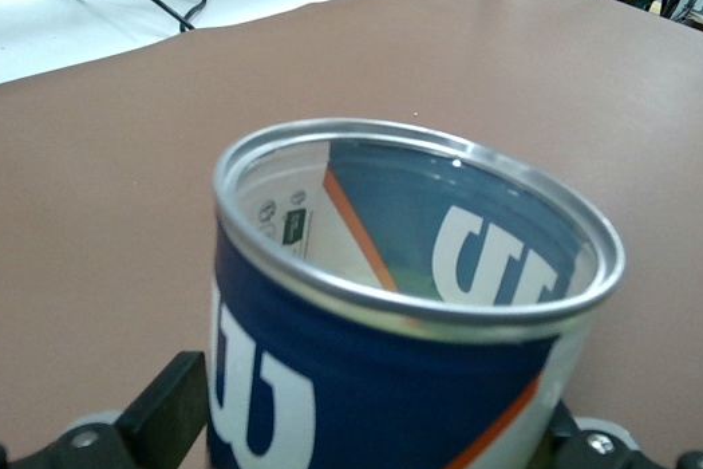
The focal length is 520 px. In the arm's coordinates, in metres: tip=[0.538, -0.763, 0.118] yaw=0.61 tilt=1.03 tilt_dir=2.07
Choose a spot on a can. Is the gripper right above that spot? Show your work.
Can: pixel (388, 331)
Where the gripper would land: below the image
Error right in the image ≈ -0.002 m
Error up in the image ≈ -0.036 m (measured in the arm's xy plane; from this camera angle, the point appears above the landing spot)
Image right, in the arm's axes = (cos(yaw), sin(yaw)) = (cos(0.61), sin(0.61)) = (0.820, 0.573)
Image up, in the arm's axes = (-sin(yaw), cos(yaw)) = (-0.573, 0.820)
Move = error right × image right + error up × image up = -0.002 × (0.820, 0.573) + (-0.036) × (-0.573, 0.820) = (0.019, -0.031) m
New position = tip + move = (0.538, -0.763) + (0.019, -0.031) = (0.557, -0.794) m
Length of the move = √(0.019² + (-0.031)²) = 0.036 m
Lined up (within 0.02 m)? 0.036 ≥ 0.02, so no
